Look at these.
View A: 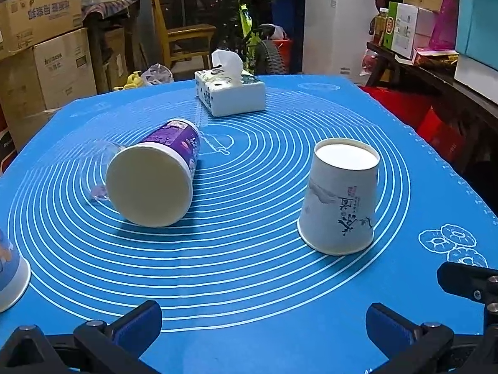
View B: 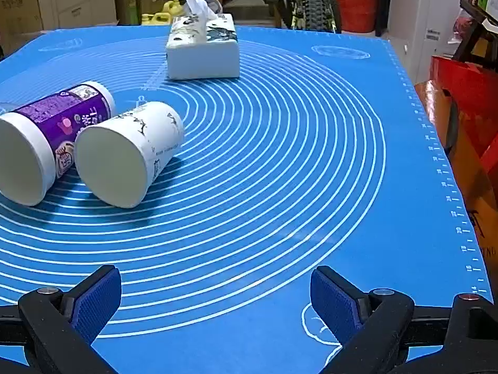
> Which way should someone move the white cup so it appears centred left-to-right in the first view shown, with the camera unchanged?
left
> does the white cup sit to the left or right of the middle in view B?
left
